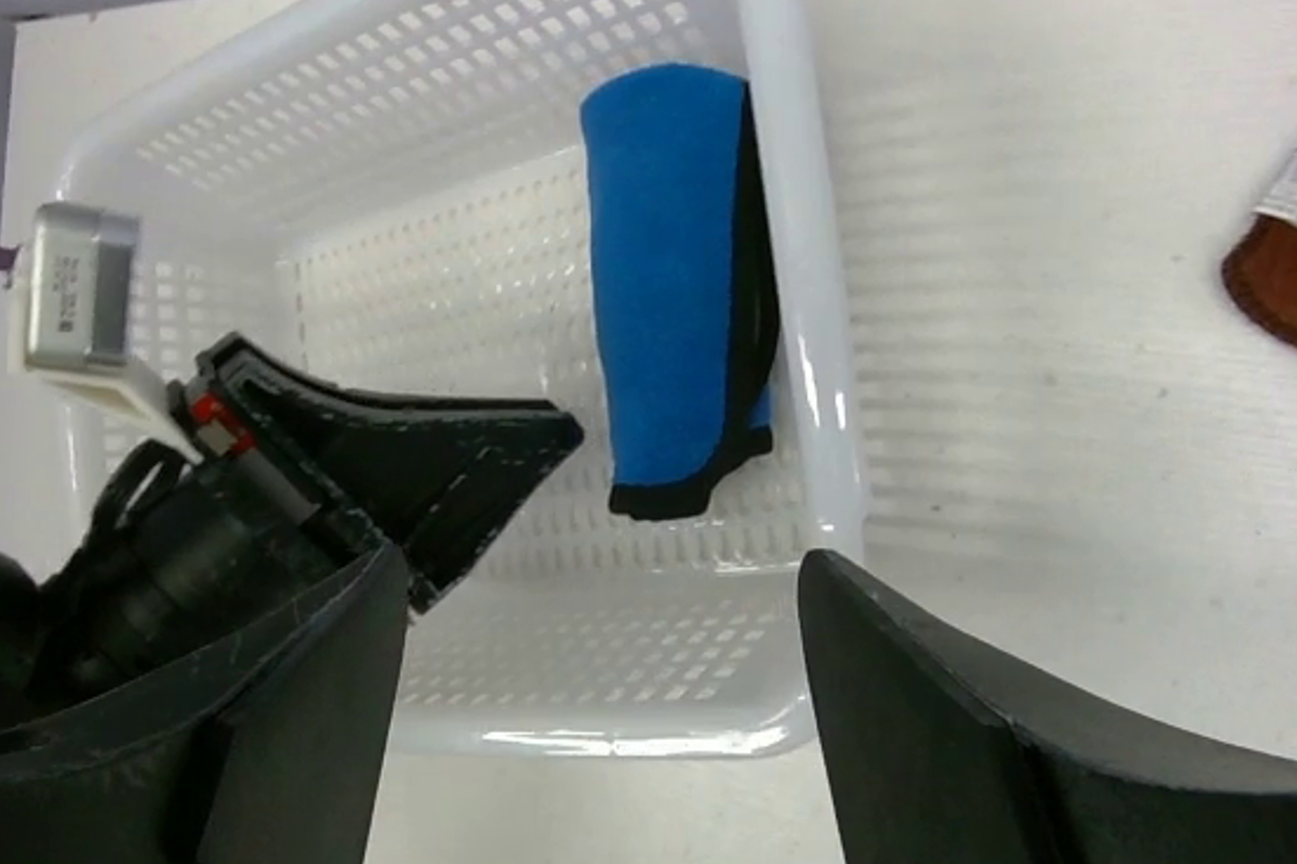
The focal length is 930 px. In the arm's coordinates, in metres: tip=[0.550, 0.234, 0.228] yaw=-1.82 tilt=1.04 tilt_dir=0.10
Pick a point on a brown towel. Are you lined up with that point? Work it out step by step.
Brown towel: at (1284, 274)
Spot straight below the gripper: (903, 542)
Error right in the image ~ 0.114 m
Error up in the image ~ 0.080 m
Image right, in the arm's axes = (cos(yaw), sin(yaw)) = (cos(-1.82), sin(-1.82)) = (-0.247, -0.969)
Image up, in the arm's axes = (-sin(yaw), cos(yaw)) = (0.969, -0.247)
Move = error right * image right + error up * image up = 0.114 * (-0.247, -0.969) + 0.080 * (0.969, -0.247) = (0.049, -0.130) m
Target = tip + move = (0.550, 0.234) + (0.049, -0.130) = (0.599, 0.104) m
Length of the move = sqrt(0.049**2 + (-0.130)**2) = 0.139 m
Lined up (within 0.02 m)? 0.139 >= 0.02, so no
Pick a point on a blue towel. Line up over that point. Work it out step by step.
Blue towel: at (681, 257)
Spot straight below the gripper: (903, 542)
Error right in the image ~ -0.059 m
Error up in the image ~ 0.098 m
Image right, in the arm's axes = (cos(yaw), sin(yaw)) = (cos(-1.82), sin(-1.82)) = (-0.247, -0.969)
Image up, in the arm's axes = (-sin(yaw), cos(yaw)) = (0.969, -0.247)
Move = error right * image right + error up * image up = -0.059 * (-0.247, -0.969) + 0.098 * (0.969, -0.247) = (0.110, 0.033) m
Target = tip + move = (0.550, 0.234) + (0.110, 0.033) = (0.660, 0.267) m
Length of the move = sqrt(0.110**2 + 0.033**2) = 0.115 m
Lined up to begin with (within 0.02 m)? 0.115 >= 0.02, so no
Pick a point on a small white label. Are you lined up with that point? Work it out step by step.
Small white label: at (1293, 198)
Spot straight below the gripper: (903, 542)
Error right in the image ~ 0.117 m
Error up in the image ~ 0.102 m
Image right, in the arm's axes = (cos(yaw), sin(yaw)) = (cos(-1.82), sin(-1.82)) = (-0.247, -0.969)
Image up, in the arm's axes = (-sin(yaw), cos(yaw)) = (0.969, -0.247)
Move = error right * image right + error up * image up = 0.117 * (-0.247, -0.969) + 0.102 * (0.969, -0.247) = (0.070, -0.139) m
Target = tip + move = (0.550, 0.234) + (0.070, -0.139) = (0.620, 0.095) m
Length of the move = sqrt(0.070**2 + (-0.139)**2) = 0.156 m
Lined up (within 0.02 m)? 0.156 >= 0.02, so no
